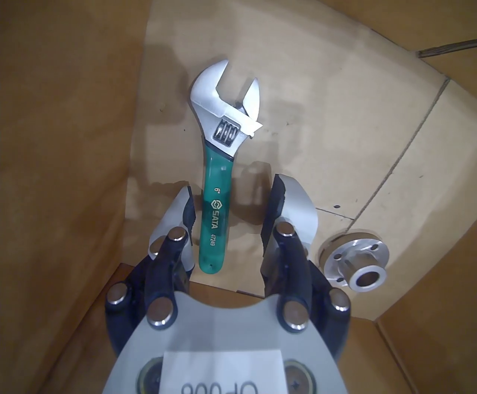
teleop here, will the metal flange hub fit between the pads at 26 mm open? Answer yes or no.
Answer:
No
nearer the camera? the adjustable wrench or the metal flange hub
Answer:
Closer: the adjustable wrench
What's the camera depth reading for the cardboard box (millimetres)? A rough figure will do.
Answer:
I'd say 68 mm.
